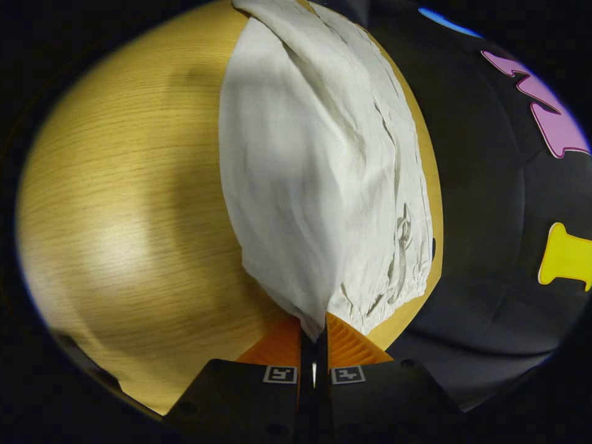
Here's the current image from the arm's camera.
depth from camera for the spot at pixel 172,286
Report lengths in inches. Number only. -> 3.2
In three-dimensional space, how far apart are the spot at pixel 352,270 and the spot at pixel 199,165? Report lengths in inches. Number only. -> 5.4
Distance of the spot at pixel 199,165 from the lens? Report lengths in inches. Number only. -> 3.6
